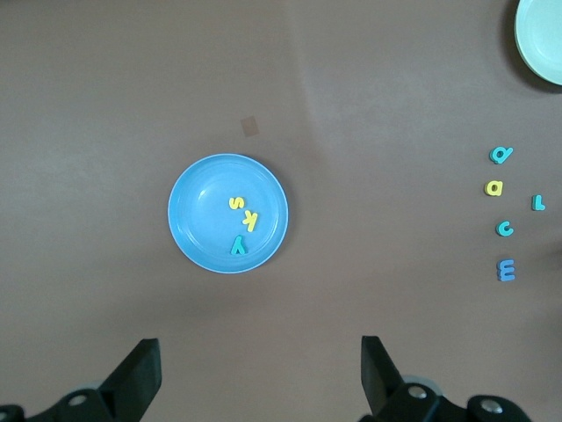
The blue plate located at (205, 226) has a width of 197 mm.
